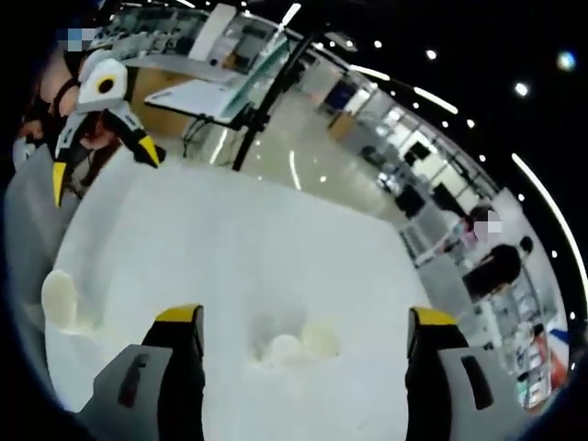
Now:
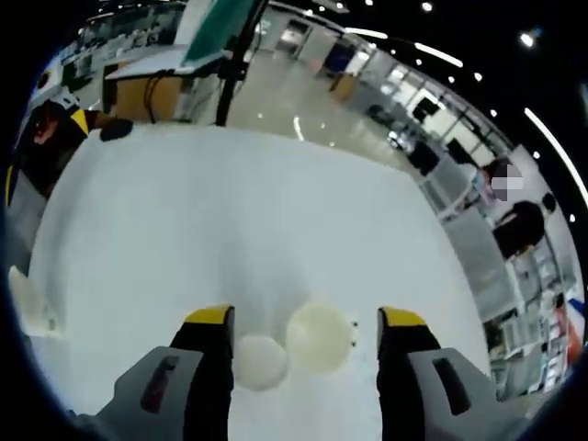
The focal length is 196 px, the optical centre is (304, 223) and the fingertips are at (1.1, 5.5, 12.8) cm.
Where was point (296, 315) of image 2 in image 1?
[295, 334]
